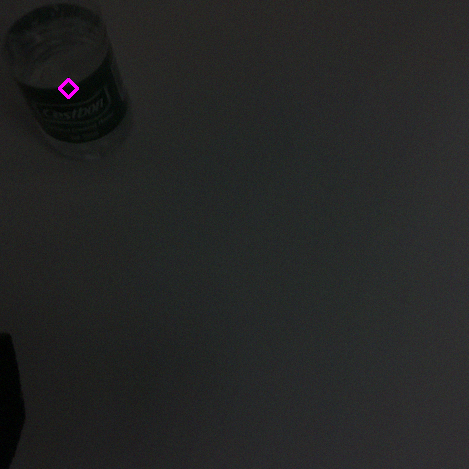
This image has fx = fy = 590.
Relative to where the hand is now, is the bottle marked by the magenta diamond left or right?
Left

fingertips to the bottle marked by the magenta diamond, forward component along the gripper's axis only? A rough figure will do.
22 cm

